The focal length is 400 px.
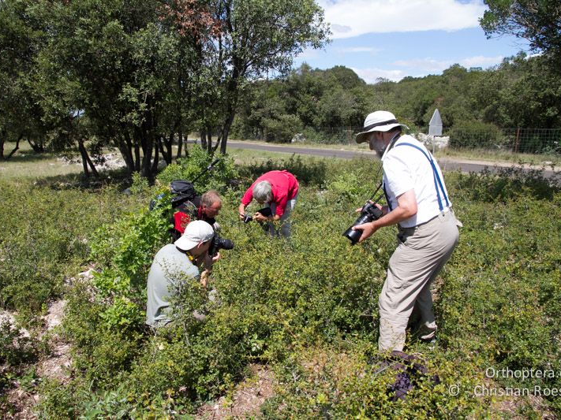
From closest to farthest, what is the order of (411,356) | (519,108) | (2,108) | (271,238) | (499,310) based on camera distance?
(411,356)
(499,310)
(271,238)
(2,108)
(519,108)

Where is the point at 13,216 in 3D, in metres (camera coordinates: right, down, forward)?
(-5.02, 0.12, 7.37)

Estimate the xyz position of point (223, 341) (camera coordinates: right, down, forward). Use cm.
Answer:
(-45, 105, 316)

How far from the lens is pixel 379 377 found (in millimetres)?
2486

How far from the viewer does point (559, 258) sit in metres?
4.93

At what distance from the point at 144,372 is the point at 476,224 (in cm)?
583

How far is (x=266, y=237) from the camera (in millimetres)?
4794

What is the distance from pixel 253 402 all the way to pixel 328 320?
2.92 ft

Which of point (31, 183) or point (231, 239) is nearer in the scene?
point (231, 239)

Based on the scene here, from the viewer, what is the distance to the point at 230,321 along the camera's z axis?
323 cm

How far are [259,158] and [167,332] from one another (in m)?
17.5

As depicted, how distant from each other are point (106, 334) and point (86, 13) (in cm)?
1060

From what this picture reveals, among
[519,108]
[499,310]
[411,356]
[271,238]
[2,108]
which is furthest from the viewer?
[519,108]

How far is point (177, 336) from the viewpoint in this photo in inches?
127

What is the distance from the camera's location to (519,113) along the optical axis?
27.5m

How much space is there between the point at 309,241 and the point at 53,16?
430 inches

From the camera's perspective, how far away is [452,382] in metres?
2.42

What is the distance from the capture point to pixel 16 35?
40.3 feet

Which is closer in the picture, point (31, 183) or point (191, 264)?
point (191, 264)

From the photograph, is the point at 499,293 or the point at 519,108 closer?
the point at 499,293

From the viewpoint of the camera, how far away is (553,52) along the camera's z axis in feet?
32.3

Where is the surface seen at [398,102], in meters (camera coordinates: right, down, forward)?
(13.78, -12.59, 47.26)

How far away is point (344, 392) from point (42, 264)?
468cm
